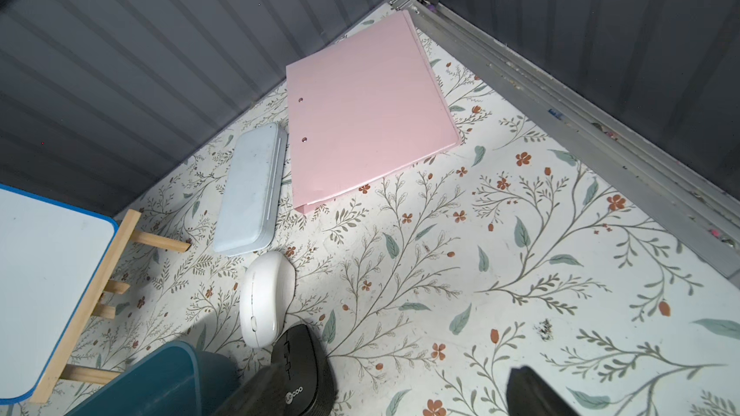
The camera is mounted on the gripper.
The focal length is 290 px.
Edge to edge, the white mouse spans 6.0cm.
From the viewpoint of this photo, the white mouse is 35.1cm away.
